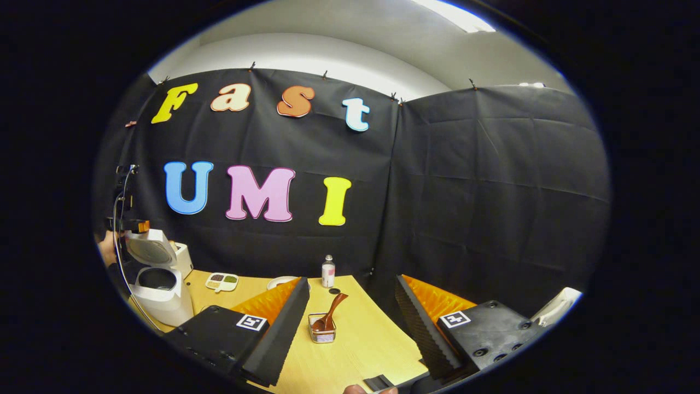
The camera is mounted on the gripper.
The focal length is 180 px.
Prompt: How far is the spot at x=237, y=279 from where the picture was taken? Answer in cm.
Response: 63.6

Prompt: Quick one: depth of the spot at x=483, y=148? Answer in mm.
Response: 630

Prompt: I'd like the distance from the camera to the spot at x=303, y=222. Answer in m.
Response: 0.924

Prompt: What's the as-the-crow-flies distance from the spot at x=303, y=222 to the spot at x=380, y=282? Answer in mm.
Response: 689

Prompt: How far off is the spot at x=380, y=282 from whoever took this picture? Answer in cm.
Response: 106.1

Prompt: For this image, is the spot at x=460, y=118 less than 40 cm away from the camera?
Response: no

